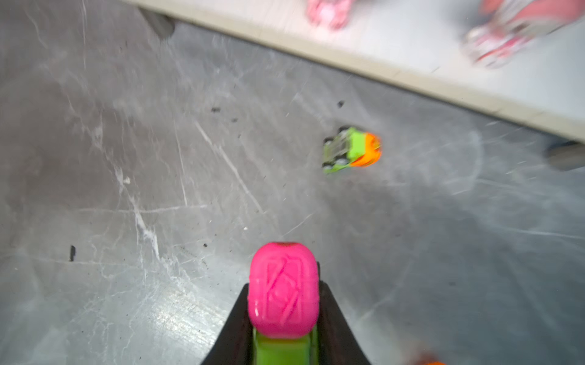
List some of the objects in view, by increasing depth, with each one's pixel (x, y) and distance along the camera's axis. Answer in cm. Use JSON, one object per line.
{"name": "pink toy figure", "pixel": [283, 299], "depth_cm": 6.9}
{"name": "white shelf", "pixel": [413, 45], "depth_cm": 16.6}
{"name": "green and orange toy car", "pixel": [351, 146], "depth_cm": 17.1}
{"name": "orange object", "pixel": [372, 154], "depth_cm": 17.3}

